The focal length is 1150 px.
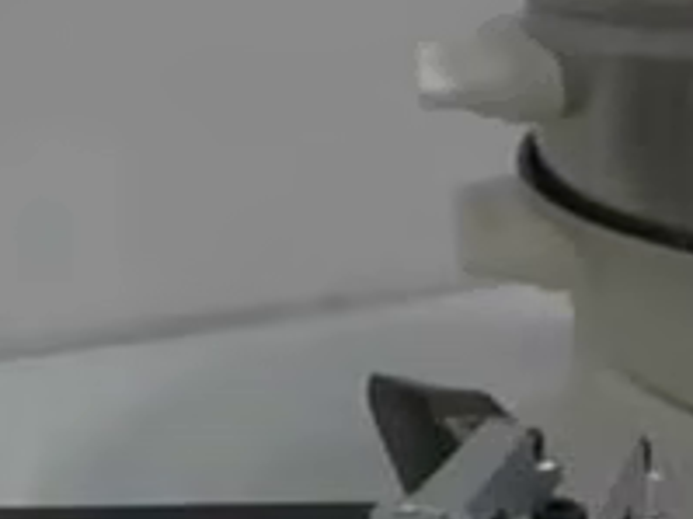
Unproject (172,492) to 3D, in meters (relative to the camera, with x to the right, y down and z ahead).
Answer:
(-0.081, 0.106, 0.534)

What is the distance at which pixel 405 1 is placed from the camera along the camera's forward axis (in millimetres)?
669

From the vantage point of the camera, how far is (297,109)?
0.682 m

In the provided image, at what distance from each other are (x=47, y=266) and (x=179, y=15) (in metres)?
0.176

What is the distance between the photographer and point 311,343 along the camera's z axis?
66.9 centimetres

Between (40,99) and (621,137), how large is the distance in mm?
398

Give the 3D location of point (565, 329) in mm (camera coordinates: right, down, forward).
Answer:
(110, 35, 655)

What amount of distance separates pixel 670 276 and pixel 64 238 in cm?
42.2

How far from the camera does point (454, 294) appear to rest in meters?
0.715

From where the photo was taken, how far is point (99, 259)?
0.696 metres

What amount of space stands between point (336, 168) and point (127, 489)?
0.244m

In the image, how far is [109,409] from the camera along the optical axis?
61.5 centimetres

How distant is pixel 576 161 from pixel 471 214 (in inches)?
2.26

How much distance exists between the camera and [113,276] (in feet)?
2.301

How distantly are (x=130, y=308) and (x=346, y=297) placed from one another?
0.132 meters

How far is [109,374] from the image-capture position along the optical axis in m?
0.651

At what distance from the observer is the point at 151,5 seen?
25.66 inches

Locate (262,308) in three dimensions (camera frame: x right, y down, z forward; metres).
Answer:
(-0.054, 0.029, 0.716)
